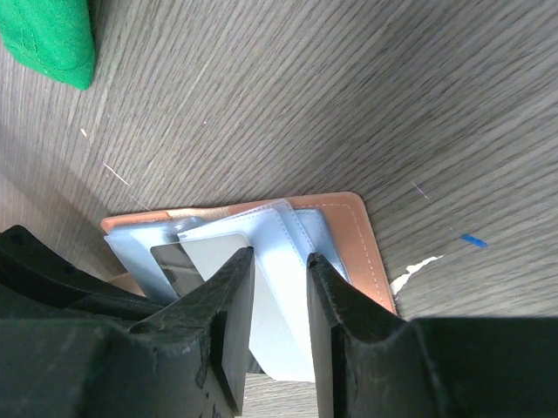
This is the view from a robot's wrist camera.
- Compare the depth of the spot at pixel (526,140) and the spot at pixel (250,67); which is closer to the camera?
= spot at pixel (526,140)
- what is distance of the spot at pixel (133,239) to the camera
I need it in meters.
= 0.196
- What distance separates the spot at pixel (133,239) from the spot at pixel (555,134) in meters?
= 0.181
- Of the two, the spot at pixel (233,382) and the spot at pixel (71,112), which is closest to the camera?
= spot at pixel (233,382)
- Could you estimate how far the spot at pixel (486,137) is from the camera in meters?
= 0.098
